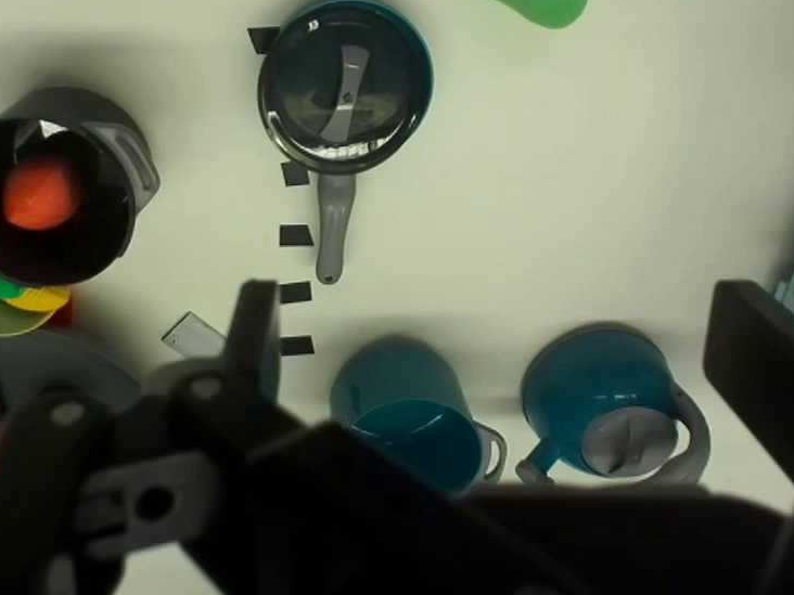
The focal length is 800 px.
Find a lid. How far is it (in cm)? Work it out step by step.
Position in the image: (348, 70)
Edges: (280, 147), (406, 22)
Span in the image = √((406 - 280)² + (147 - 22)²) = 177 px
Actual span ≈ 11.8 cm
Distance = focal length · actual span / span in the image = 800 · 11.8 / 177 = 53.3 cm
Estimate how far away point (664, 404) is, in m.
0.609
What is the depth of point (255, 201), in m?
0.591
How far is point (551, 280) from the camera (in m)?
0.639
